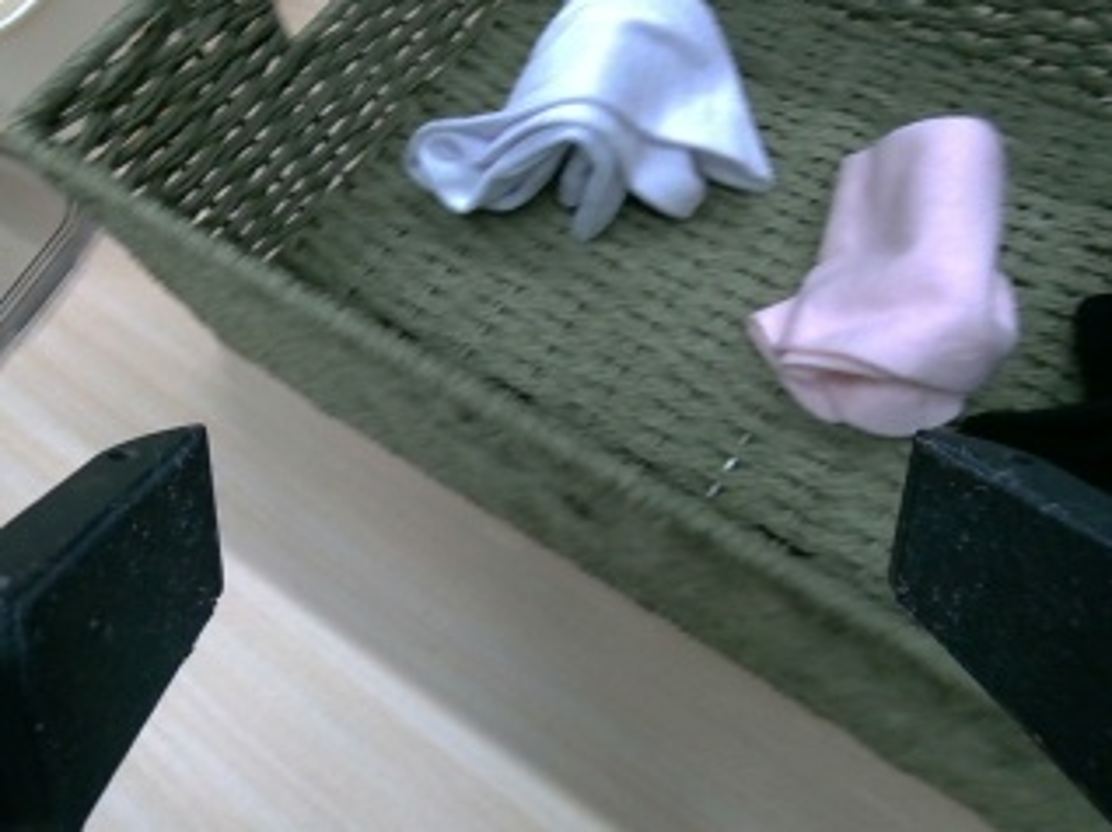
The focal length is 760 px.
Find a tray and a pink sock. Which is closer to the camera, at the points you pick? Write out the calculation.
Tray: at (536, 358), depth ≈ 27.4 cm
Pink sock: at (889, 337), depth ≈ 21.8 cm
Compare the depths: 21.8 < 27.4
Closer to the camera: pink sock
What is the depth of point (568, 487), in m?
0.163
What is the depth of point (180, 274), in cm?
21.4
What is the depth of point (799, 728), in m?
0.227
